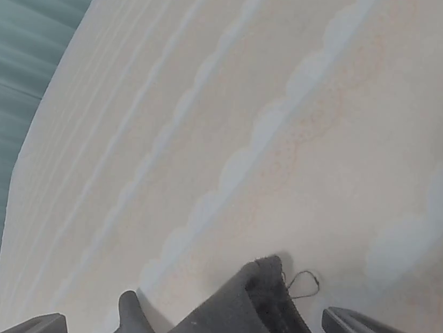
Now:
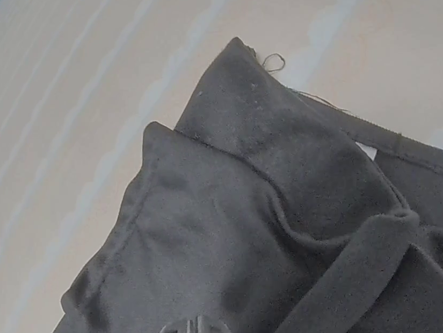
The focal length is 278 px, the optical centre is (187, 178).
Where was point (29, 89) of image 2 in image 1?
[85, 155]
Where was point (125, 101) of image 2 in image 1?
[152, 236]
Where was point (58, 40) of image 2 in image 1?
[111, 107]
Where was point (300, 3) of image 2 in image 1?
[368, 188]
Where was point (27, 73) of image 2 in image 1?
[85, 133]
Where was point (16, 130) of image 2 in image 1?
[72, 197]
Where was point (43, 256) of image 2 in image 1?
out of view
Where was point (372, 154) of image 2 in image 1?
out of view
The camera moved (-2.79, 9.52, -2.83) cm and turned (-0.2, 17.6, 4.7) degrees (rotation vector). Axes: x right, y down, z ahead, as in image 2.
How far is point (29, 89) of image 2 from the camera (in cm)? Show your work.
Same point in image 1: (85, 155)
Lens distortion: too large to triangulate
Estimated depth ≈ 30.9 cm
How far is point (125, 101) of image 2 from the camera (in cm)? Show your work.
Same point in image 1: (152, 236)
Lens distortion: small
With the camera's turn undone = (152, 236) rotated by (0.2, -17.6, -4.7) degrees = (64, 247)
Disparity in y = 247 − 101 = 146 px
Pixels from centre = 247 − 178 = 69 px
Depth = (focal length × move down − pixels from centre × move ahead) / disparity = (278 × 9.52 − 69 × (-2.83)) / 146 = (2646.56 − (-195.27)) / 146 = 2841.83 / 146 = 19.5 cm
